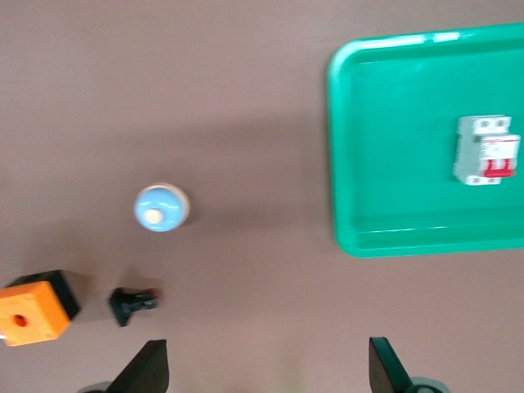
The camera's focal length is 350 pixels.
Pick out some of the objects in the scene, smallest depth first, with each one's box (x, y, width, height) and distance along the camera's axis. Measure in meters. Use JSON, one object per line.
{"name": "white circuit breaker", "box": [454, 115, 66, 71], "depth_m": 0.369}
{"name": "blue round knob", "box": [134, 183, 56, 49], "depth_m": 0.437}
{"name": "white round object", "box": [145, 209, 19, 15], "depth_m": 0.438}
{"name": "orange and black block", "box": [0, 270, 80, 76], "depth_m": 0.464}
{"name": "black plastic part", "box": [108, 287, 49, 40], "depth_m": 0.507}
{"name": "black plastic part", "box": [7, 270, 73, 51], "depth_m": 0.508}

